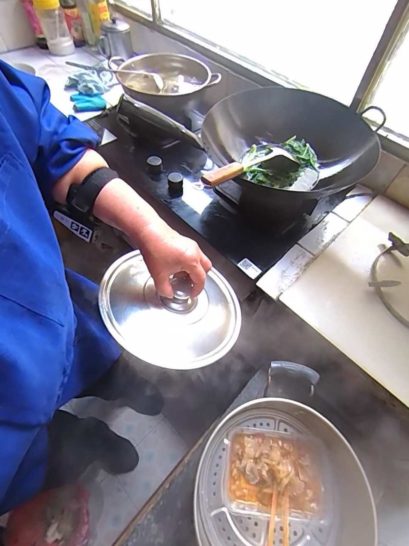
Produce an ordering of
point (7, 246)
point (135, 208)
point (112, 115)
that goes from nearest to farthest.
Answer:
point (7, 246)
point (135, 208)
point (112, 115)

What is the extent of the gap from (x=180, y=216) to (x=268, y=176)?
0.226 m

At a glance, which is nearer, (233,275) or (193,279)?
(193,279)

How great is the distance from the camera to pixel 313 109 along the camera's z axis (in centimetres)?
57.6

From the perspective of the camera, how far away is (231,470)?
1.467 ft

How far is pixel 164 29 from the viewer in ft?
2.472

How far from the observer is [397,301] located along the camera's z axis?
0.503m

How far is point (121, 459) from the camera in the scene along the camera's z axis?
1.000 meters

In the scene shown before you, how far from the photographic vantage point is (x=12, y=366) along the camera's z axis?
20.5 cm

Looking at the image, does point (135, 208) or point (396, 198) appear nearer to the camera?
point (135, 208)

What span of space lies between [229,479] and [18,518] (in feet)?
2.406

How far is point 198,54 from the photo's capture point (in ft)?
2.341

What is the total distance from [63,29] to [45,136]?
816 millimetres

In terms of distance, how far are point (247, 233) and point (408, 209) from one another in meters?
0.372

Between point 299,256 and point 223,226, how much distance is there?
0.612ft

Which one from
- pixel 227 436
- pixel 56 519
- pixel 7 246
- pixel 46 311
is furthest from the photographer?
pixel 56 519

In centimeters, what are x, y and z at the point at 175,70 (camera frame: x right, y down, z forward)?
(-7.7, -55.5, 72.4)

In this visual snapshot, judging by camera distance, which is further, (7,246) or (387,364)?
(387,364)

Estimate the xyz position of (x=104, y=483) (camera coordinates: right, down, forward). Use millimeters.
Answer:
(-347, 733, 966)

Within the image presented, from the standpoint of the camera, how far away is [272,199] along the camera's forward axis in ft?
1.968

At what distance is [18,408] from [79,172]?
0.904 feet

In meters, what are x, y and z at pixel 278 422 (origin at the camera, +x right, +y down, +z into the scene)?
(0.136, 0.272, 0.494)

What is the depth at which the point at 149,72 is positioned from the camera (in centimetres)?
69.2
